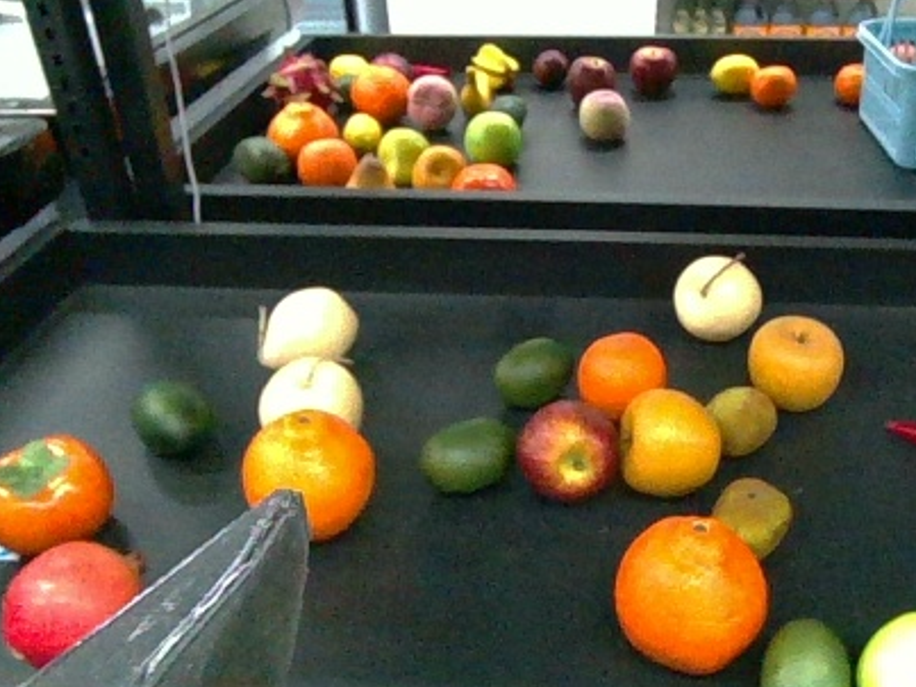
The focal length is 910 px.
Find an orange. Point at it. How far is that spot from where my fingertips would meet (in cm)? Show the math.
Where the fingertips would meet: at (665, 526), depth ≈ 10.0 cm
Orange: at (689, 578), depth ≈ 56.6 cm
Forward = object depth - fingertip depth = 56.6 - 10.0 = 46.6 cm
Right of the fingertips ≈ 5.2 cm
Down from the fingertips ≈ 13.7 cm
Total distance = √(forward² + right² + down²) = √(46.6² + 5.2² + 13.7²) = 48.8 cm
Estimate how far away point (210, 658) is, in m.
0.078
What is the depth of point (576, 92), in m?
1.579
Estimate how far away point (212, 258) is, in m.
0.985
